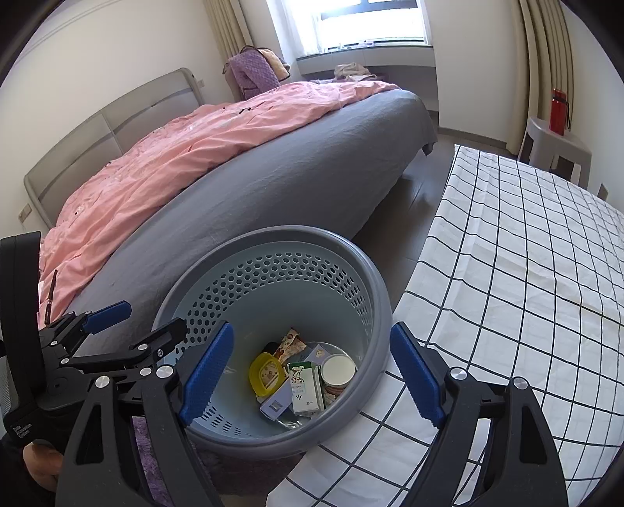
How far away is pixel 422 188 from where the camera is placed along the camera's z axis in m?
1.128

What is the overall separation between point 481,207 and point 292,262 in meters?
0.284

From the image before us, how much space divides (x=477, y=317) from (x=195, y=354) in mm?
227

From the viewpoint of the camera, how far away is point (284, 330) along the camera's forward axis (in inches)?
16.76

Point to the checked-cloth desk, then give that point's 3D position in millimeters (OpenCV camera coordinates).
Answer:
(514, 273), at (228, 14, 197)

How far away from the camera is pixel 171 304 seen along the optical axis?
0.262m

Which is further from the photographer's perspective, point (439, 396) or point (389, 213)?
point (389, 213)

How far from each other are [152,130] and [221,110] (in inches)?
36.99

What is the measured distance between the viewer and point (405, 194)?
43.87 inches

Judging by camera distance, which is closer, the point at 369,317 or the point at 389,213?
the point at 369,317

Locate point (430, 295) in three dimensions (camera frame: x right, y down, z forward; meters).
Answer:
(0.113, 0.032, 0.208)

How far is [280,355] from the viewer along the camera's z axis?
38.6 centimetres

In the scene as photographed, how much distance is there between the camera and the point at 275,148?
472 millimetres

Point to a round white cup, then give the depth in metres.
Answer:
(339, 371), 0.337 metres

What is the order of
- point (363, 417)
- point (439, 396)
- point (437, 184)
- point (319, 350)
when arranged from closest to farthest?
point (439, 396) → point (363, 417) → point (319, 350) → point (437, 184)

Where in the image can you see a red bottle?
[559,110]

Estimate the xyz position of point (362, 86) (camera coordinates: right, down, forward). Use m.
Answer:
(0.191, -0.664, 0.717)

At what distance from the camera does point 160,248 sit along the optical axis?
1.087 ft

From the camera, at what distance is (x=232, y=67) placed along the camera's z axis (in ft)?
4.263

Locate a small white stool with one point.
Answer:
(557, 146)

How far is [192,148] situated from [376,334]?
0.541 metres
